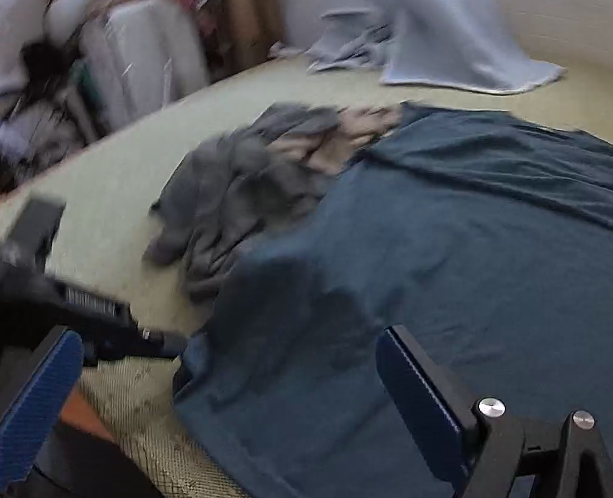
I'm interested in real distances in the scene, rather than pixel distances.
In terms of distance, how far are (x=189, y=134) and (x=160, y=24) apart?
66.9cm

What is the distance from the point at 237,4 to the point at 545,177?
4.618 feet

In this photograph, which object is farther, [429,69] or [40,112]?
[40,112]

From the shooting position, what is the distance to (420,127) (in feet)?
1.910

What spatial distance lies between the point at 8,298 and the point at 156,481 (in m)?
0.181

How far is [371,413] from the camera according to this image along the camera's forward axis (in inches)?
10.23

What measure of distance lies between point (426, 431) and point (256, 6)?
5.656 ft

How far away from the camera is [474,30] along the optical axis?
31.92 inches

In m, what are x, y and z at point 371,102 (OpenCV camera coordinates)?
(0.151, -0.312, 0.768)

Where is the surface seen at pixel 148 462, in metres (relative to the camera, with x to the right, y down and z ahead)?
(-0.115, 0.172, 0.244)

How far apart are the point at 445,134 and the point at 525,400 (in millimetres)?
448

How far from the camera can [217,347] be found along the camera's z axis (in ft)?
1.004

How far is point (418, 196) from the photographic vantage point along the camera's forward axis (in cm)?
45.7

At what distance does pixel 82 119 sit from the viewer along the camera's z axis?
4.674 ft

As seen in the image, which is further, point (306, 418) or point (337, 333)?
point (337, 333)

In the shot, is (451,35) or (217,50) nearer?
(451,35)

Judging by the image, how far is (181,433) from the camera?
10.39 inches

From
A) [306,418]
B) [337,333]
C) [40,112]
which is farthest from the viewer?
[40,112]

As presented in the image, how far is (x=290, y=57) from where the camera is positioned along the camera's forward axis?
1266 mm

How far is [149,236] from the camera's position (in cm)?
47.9

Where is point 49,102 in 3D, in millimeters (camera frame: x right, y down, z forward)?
(-1101, -639, 1270)

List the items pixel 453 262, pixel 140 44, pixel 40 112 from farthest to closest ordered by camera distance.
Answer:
1. pixel 40 112
2. pixel 140 44
3. pixel 453 262

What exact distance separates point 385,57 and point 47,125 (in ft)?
4.575
